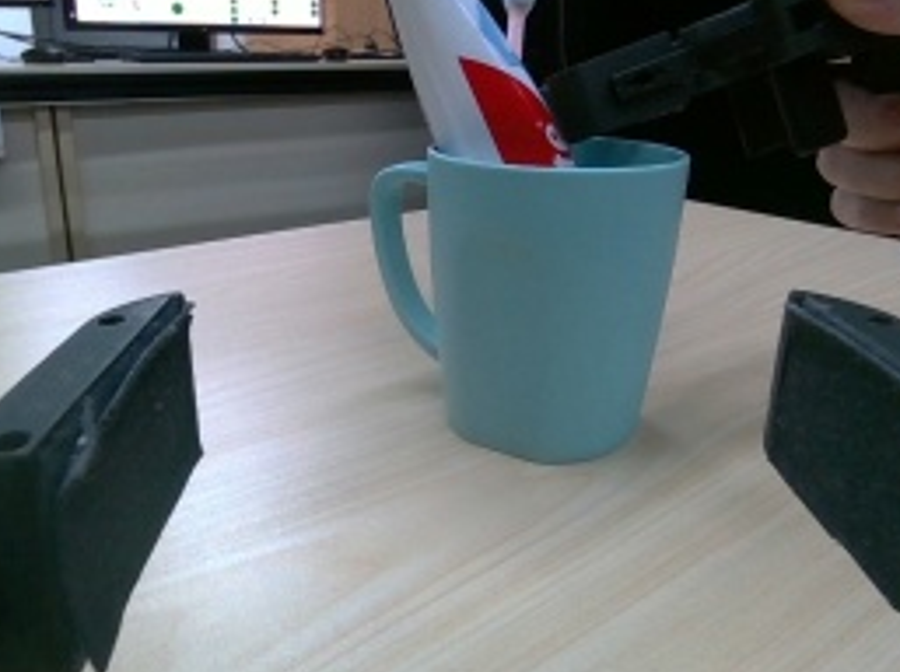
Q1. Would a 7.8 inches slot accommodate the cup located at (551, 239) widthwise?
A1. yes

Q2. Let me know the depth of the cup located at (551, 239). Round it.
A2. 9 inches

